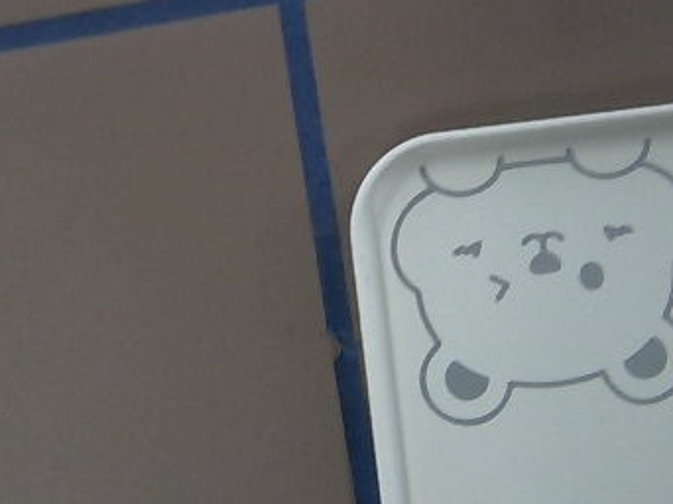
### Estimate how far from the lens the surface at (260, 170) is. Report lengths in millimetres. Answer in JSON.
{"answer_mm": 348}

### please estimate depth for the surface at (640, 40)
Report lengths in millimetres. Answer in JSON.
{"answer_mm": 345}

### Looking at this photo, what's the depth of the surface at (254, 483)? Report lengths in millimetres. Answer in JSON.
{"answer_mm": 362}

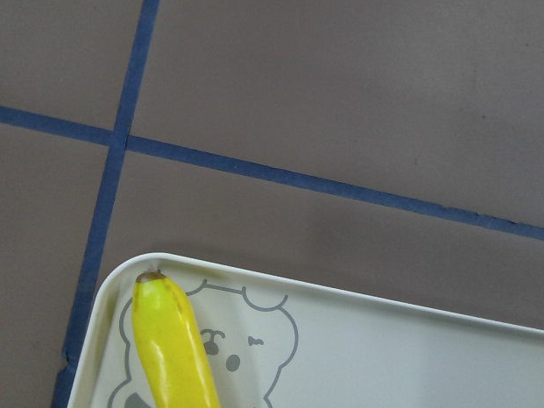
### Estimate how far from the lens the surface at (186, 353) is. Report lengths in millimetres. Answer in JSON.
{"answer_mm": 222}

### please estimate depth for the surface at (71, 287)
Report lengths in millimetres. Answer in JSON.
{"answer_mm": 242}

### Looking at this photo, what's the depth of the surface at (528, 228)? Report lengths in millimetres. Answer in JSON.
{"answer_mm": 322}

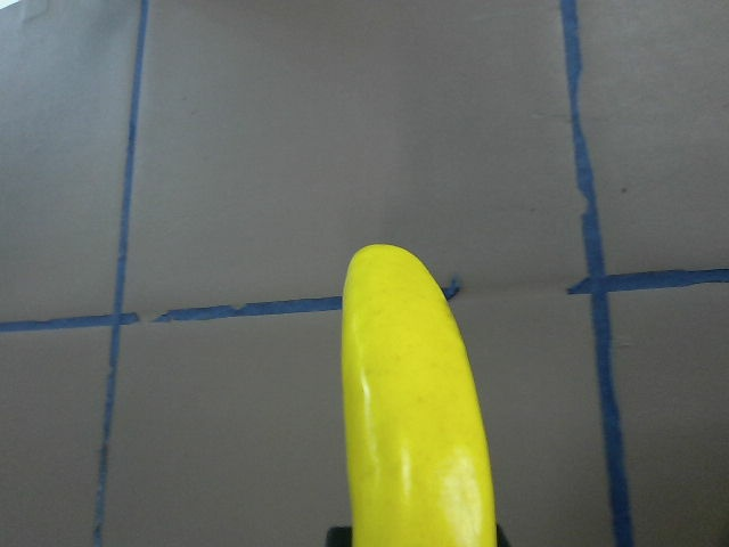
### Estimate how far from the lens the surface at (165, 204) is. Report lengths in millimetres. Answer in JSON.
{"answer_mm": 474}

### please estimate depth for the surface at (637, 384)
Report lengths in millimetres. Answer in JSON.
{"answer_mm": 300}

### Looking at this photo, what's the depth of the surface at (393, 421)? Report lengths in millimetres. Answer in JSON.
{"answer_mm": 129}

